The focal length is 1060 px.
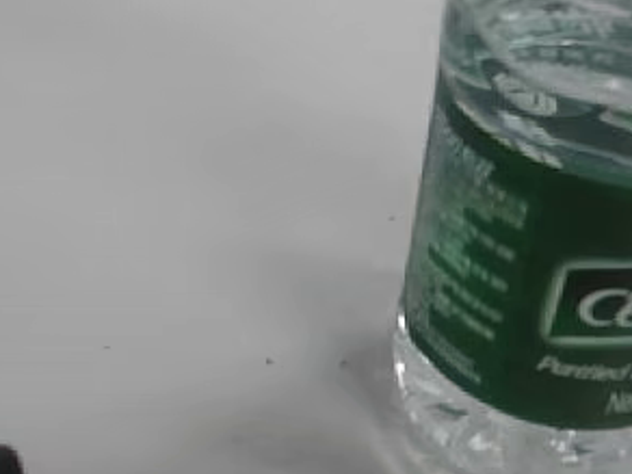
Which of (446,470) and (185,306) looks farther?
(185,306)

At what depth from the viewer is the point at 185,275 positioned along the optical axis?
0.245 metres

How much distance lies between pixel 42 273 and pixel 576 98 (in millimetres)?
136

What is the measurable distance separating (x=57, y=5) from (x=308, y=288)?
0.147m

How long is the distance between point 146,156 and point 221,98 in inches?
1.44

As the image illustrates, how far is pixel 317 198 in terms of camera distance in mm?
274

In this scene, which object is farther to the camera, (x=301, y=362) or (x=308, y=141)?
(x=308, y=141)

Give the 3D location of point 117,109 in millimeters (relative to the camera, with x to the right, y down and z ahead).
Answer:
(-55, -35, 296)

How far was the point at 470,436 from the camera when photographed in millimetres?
198

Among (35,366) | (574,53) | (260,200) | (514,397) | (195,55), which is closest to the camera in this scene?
(574,53)

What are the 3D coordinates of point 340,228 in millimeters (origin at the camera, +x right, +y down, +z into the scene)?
(6, -2, 265)

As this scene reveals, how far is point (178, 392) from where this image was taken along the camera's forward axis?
0.715ft

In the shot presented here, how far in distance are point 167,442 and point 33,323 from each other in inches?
1.72

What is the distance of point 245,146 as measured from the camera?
11.38 inches

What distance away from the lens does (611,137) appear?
152 mm

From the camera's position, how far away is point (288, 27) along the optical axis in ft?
1.120

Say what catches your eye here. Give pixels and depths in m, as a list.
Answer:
- cestbon bottle (611, 221): 0.158 m

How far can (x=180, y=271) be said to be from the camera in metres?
0.246
